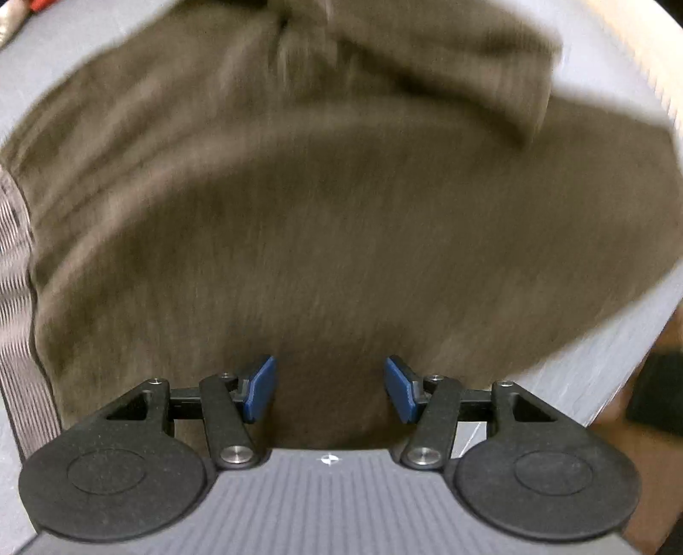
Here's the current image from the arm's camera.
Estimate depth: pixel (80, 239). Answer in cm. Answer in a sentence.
The depth of pixel (80, 239) is 14.0 cm.
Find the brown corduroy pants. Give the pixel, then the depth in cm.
(342, 222), 18.4 cm
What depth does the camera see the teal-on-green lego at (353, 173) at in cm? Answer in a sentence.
The camera can't see the teal-on-green lego from here.
